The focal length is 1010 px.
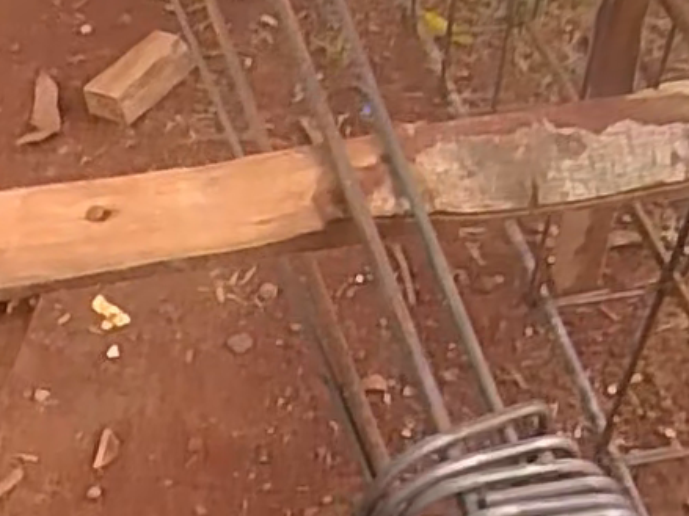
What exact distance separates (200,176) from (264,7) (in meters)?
1.00

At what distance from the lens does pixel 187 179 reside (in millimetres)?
458

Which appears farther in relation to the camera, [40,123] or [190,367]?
[40,123]

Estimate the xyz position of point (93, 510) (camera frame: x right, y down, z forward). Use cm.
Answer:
(-21.0, 21.2, 83.2)

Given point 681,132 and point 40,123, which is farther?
point 40,123

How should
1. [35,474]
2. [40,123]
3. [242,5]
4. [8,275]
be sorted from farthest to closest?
1. [242,5]
2. [40,123]
3. [35,474]
4. [8,275]

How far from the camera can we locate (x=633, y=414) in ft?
2.99

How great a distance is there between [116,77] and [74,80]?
65 mm

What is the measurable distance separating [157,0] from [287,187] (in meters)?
0.97

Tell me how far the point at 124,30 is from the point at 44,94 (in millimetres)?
175

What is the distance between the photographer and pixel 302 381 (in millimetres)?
923

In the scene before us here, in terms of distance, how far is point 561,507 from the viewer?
0.34m

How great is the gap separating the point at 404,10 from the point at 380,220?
949 mm

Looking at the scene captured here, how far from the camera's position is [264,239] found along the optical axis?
0.44 metres

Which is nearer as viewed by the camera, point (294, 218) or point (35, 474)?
point (294, 218)

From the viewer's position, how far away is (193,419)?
2.953 feet

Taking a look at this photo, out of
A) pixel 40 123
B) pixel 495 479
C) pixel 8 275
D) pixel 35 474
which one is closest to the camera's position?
pixel 495 479

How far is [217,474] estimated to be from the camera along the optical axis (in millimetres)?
865

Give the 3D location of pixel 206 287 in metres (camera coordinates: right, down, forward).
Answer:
(-0.138, 0.030, 1.003)

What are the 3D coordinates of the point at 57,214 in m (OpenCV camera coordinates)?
(-0.126, -0.019, 0.442)

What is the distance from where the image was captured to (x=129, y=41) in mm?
1287

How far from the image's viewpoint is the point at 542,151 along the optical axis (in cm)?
47.5

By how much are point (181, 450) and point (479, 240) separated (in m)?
0.38
